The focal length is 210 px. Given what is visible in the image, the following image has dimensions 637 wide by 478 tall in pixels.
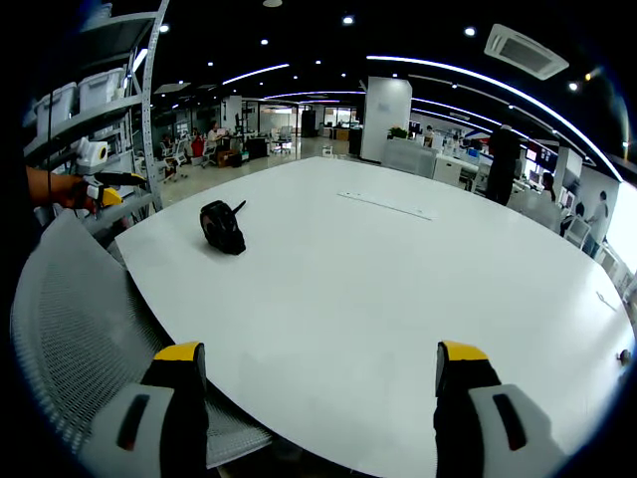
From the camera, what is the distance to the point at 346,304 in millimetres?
281

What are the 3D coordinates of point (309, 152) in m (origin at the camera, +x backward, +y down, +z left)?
(-4.700, -2.230, 0.293)

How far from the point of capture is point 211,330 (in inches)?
8.93

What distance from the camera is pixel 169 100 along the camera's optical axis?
12.592ft

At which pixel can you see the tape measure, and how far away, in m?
[222,226], 0.339 m

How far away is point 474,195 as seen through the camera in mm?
863

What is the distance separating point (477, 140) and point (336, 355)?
657.0 centimetres

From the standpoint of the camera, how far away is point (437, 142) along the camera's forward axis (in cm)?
431.3

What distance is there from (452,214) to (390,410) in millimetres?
628

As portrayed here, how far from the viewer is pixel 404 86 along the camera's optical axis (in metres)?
3.972

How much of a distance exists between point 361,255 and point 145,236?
0.528 m

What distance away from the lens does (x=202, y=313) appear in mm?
247

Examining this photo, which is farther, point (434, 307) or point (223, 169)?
point (223, 169)

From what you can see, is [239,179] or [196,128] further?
[196,128]

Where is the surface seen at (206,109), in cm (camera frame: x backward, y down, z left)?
(-471.3, -417.4, 349.4)

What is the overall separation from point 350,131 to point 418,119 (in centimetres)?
233.9

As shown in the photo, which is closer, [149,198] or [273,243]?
[273,243]

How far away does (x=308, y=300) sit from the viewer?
11.21 inches
